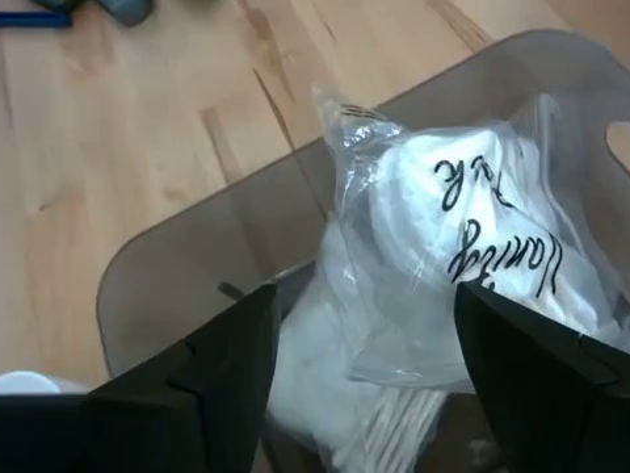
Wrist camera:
Operator: Is the grey tray seen at (x=601, y=79) most distant from the right or left edge of the photo?
[A] right
[B] left
Robot: B
Operator: Is the white packet seen at (x=470, y=250) less or more of a hazard to an arm working on the right side of the view than to one on the left?
[A] more
[B] less
Robot: A
Operator: Starting from the middle of the photo, should the arm slide right or left to touch the grey tray seen at (x=601, y=79)?
[A] left
[B] right
Robot: B
